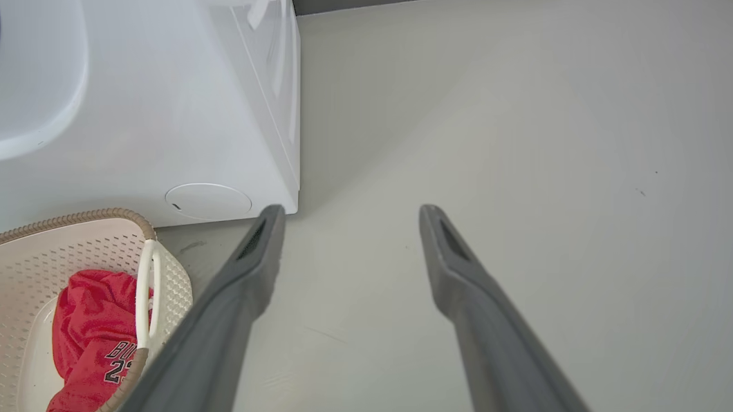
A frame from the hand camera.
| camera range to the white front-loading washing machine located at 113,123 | 12.4 inches |
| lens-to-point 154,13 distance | 9.0 inches |
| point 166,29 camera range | 9.5 inches |
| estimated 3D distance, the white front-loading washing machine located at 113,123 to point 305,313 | 12.9 inches |
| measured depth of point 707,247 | 19.9 inches |
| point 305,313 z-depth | 18.9 inches |
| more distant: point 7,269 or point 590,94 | point 590,94 |
